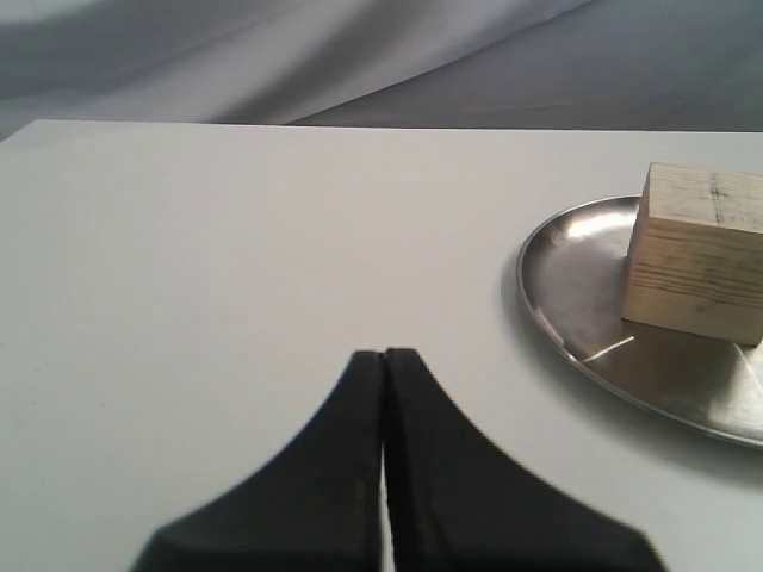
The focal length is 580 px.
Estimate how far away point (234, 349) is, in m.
0.386
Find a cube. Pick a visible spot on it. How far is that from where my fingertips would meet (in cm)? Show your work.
Where the fingertips would meet: at (387, 415), depth ≈ 12.0 cm
Cube: at (693, 253), depth ≈ 35.2 cm
Ahead = object depth − fingertip depth = 35.2 − 12.0 = 23.2 cm
Right of the fingertips ≈ 18.5 cm
Down from the fingertips ≈ -3.6 cm
Distance = √(ahead² + right² + down²) = √(23.2² + 18.5² + (-3.6)²) = 29.9 cm
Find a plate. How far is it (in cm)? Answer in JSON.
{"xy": [574, 298], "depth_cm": 40.9}
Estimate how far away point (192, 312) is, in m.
0.418
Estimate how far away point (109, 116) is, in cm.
118.3
